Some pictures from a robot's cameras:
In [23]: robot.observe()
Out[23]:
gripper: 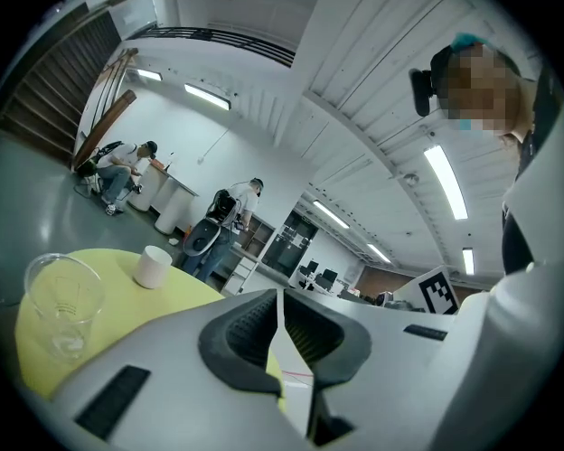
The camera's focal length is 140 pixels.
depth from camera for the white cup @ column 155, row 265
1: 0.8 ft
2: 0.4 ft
1: 0.8 ft

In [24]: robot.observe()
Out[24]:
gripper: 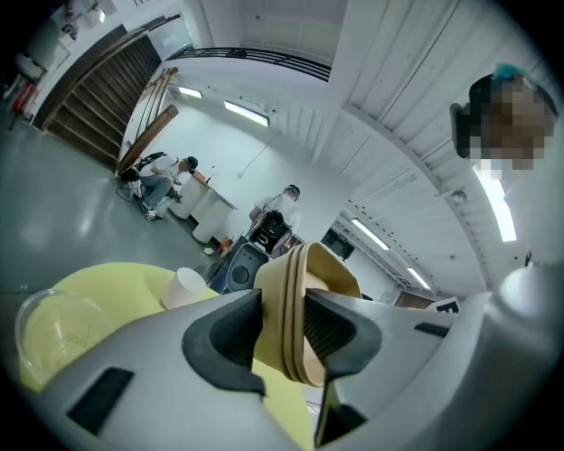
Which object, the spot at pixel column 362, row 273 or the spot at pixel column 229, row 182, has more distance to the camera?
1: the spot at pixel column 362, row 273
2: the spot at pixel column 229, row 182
1: the spot at pixel column 362, row 273

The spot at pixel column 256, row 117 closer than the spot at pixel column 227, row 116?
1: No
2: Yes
2: Yes

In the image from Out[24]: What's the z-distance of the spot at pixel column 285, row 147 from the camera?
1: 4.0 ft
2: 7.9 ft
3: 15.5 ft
2: 7.9 ft

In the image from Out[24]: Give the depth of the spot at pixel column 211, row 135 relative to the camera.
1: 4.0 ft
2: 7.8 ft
2: 7.8 ft

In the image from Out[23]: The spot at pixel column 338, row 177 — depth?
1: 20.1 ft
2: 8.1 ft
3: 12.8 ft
2: 8.1 ft

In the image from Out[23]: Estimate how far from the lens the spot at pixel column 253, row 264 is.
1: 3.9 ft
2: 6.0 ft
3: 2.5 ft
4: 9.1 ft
2: 6.0 ft

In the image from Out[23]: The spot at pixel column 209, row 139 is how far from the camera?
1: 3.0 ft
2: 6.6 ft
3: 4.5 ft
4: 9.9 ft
2: 6.6 ft

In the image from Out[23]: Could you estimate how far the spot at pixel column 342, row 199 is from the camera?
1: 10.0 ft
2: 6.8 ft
1: 10.0 ft

